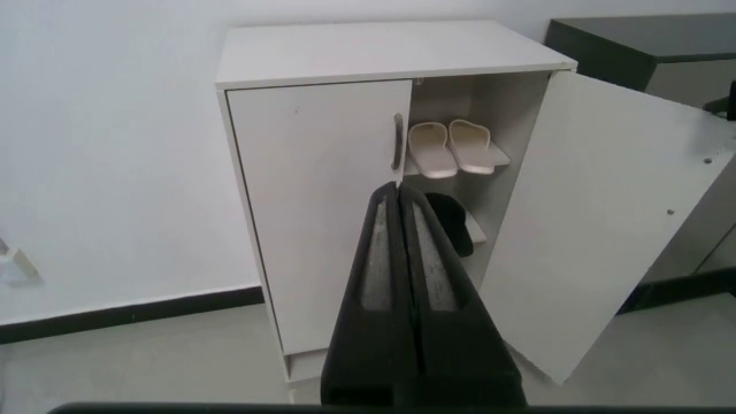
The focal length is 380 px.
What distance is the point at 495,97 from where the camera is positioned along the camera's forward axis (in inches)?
29.39

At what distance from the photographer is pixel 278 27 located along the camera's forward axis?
25.42 inches

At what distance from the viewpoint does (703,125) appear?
1.568 feet

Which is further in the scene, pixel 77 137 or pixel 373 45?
pixel 77 137

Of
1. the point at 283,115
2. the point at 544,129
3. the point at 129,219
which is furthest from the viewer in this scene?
the point at 129,219

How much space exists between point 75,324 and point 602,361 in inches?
56.14

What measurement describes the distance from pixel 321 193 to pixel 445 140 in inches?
11.37

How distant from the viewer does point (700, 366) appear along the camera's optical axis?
1.09 metres

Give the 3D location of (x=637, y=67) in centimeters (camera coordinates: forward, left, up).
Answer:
(60.0, -43.5, 23.2)

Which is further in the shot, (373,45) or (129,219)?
(129,219)

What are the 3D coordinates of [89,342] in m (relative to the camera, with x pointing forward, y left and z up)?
(0.994, 0.735, -0.346)

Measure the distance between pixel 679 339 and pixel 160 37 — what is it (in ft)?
5.07

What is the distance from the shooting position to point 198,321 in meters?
1.05

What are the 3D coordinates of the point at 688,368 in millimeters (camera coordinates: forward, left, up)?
(1084, -932, -454)

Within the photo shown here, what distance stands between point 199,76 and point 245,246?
431 millimetres

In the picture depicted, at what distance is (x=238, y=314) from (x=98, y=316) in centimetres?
35.3

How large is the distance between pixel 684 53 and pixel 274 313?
0.83 meters

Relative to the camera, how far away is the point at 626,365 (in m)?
1.05

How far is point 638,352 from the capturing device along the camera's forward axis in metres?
1.09

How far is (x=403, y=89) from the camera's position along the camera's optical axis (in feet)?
1.64

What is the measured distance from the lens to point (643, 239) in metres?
0.59

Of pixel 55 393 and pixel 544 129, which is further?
pixel 55 393

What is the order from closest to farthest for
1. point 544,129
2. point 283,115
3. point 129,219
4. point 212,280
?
point 283,115 → point 544,129 → point 129,219 → point 212,280
